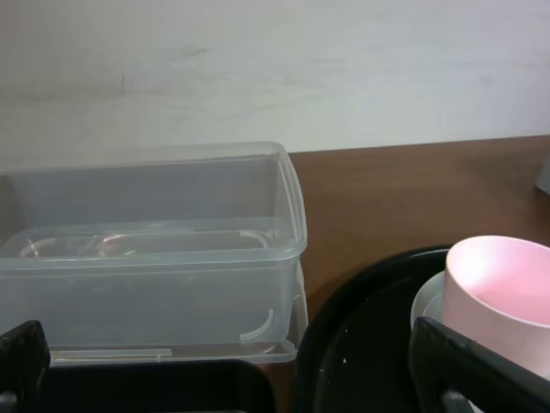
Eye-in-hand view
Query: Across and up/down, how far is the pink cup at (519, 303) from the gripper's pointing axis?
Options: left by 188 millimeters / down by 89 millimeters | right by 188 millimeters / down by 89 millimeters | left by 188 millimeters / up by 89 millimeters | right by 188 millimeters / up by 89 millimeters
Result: right by 188 millimeters / down by 89 millimeters
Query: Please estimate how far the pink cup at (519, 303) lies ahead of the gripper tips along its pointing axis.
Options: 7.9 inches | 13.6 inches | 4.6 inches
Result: 4.6 inches
